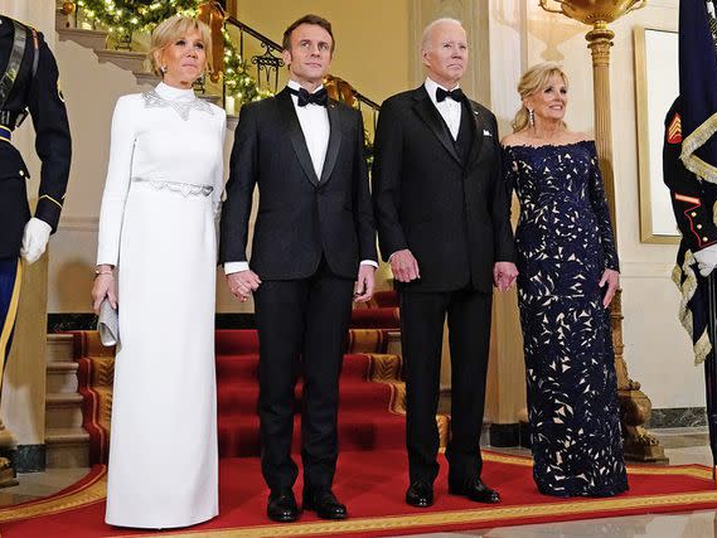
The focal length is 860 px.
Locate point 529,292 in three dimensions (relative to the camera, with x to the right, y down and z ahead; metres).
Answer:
(0.72, 0.10, 3.64)

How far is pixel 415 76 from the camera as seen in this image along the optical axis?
587 centimetres

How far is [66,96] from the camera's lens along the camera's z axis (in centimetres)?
626

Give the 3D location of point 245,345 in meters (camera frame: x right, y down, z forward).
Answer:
(-0.73, 0.50, 5.60)

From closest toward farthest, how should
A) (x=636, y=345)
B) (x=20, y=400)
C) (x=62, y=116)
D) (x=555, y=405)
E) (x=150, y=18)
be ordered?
(x=62, y=116), (x=555, y=405), (x=20, y=400), (x=636, y=345), (x=150, y=18)

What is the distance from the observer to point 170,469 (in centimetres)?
296

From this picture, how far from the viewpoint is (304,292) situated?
3.11 meters

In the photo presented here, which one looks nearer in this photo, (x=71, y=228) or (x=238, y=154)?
(x=238, y=154)

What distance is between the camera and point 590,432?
11.4ft

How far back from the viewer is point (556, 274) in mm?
3573

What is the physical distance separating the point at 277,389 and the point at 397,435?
1.93 meters

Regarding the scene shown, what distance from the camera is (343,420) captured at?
16.0 ft

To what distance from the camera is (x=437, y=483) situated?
12.2 feet

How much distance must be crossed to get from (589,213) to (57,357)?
3301 mm

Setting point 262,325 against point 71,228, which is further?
point 71,228

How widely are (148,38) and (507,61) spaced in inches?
164

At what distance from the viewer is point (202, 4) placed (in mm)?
7396

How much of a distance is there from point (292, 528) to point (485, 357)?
1036 millimetres

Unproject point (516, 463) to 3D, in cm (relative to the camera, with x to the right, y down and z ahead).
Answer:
(80, 99, 440)

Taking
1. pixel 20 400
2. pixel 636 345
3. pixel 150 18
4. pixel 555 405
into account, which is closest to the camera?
pixel 555 405

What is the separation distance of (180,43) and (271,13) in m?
7.52

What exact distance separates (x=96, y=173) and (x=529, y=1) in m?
3.22

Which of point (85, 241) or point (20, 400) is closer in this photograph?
point (20, 400)
